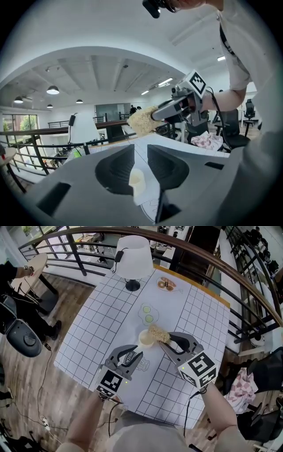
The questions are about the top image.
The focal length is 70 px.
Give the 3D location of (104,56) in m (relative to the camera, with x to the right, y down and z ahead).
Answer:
(-1.617, -2.404, 2.149)

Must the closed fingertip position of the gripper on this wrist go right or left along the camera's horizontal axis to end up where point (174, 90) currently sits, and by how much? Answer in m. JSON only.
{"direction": "right", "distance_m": 0.102}

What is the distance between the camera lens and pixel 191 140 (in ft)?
3.05

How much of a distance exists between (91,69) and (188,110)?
428.1 centimetres

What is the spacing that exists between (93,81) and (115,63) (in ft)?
7.08

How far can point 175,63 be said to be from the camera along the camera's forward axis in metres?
1.49

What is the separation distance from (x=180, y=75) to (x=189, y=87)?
223.5 cm

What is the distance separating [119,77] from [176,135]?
14.534ft

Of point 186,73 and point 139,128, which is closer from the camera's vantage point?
point 139,128

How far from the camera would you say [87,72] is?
270.9 centimetres

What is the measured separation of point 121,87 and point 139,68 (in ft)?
8.50

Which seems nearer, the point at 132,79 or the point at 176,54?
the point at 176,54

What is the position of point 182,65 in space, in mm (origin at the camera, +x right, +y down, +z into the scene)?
(1366, -1554, 1734)

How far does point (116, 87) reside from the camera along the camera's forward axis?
5088mm

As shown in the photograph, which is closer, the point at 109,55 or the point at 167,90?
the point at 109,55

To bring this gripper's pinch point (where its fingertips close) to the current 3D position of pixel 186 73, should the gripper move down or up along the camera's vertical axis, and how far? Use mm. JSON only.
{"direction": "up", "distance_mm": 1361}

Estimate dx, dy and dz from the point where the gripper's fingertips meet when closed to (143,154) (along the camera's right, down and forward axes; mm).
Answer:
(7, 287, 369)

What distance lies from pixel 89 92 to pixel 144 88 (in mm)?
4656

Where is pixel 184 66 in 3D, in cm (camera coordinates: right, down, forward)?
(151.7, -160.6, 181.3)

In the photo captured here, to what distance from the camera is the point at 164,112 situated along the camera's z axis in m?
0.16

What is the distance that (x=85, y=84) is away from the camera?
11.963ft

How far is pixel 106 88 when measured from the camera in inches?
199.29

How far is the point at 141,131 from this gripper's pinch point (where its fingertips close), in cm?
6.3

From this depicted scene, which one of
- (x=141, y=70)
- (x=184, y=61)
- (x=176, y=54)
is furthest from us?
(x=141, y=70)

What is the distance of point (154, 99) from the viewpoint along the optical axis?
6.12 metres

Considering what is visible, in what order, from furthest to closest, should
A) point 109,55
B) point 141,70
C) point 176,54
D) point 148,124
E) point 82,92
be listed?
point 82,92 > point 141,70 > point 176,54 > point 109,55 > point 148,124

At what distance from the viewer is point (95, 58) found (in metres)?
2.09
